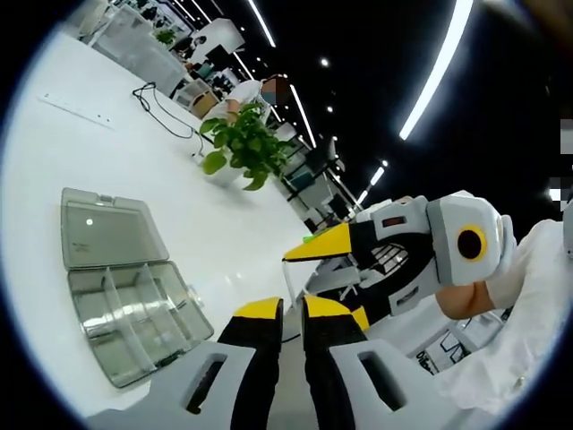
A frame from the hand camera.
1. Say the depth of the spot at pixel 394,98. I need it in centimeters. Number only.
235.4
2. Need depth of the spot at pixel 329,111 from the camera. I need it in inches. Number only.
170.7
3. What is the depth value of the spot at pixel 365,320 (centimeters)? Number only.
11.3
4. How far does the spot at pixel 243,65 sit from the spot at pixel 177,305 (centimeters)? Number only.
591.3
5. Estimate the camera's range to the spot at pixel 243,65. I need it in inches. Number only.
158.5
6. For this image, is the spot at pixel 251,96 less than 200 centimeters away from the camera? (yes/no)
yes
